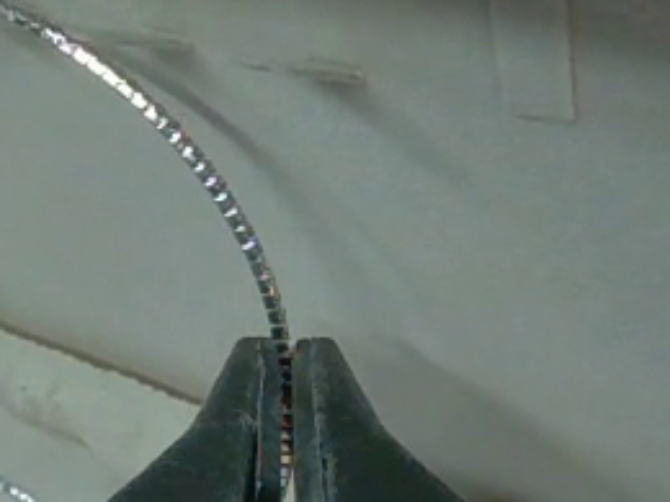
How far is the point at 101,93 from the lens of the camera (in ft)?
0.51

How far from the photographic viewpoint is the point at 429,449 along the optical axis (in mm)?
180

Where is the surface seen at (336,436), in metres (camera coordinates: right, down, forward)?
(0.000, 0.017, 0.105)

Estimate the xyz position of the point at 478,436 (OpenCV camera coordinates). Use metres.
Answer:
(0.021, 0.028, 0.170)

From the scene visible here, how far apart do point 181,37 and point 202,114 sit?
0.01 meters

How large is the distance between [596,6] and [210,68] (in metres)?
0.05

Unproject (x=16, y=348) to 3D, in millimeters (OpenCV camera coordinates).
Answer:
(-67, 20, 231)

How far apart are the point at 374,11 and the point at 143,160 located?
0.185 ft

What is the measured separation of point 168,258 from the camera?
0.18 metres

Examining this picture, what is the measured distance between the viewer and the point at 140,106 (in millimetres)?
151

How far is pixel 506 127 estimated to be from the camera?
122mm

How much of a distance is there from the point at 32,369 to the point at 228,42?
12.2 centimetres

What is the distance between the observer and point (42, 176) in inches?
7.13

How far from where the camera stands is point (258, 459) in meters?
0.10

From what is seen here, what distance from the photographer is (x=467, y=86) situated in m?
0.12

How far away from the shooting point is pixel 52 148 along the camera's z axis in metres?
0.17
